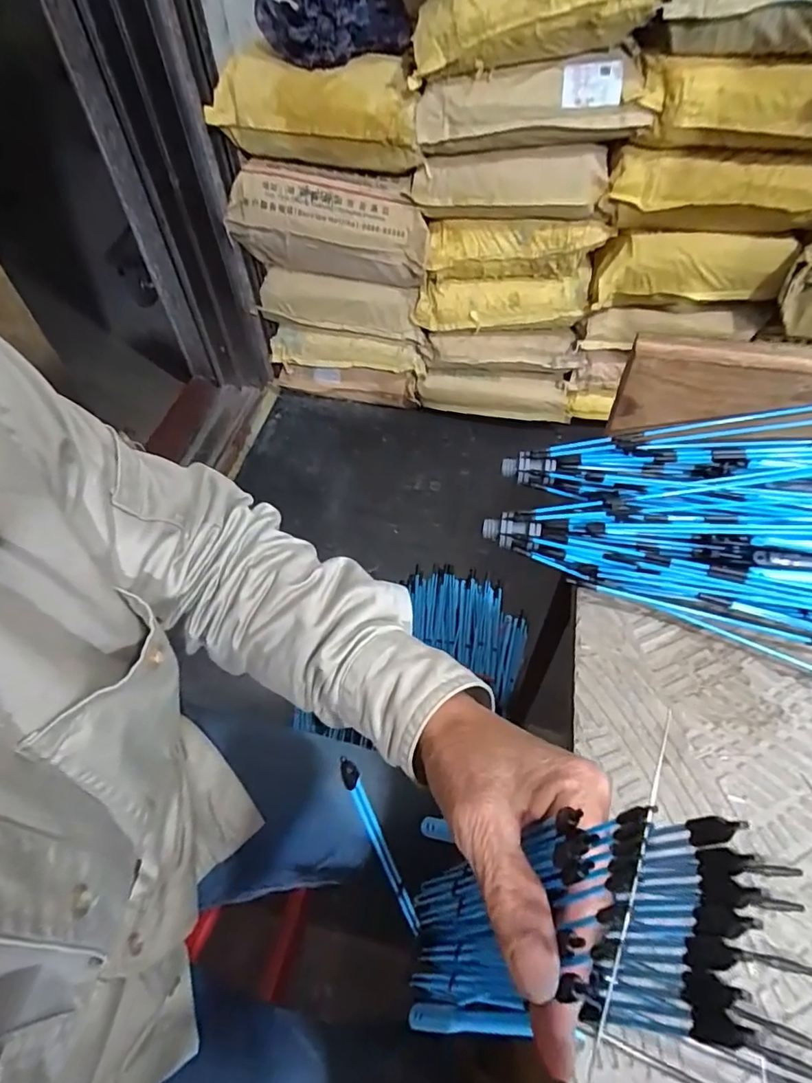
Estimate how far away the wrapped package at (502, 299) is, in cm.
130.0
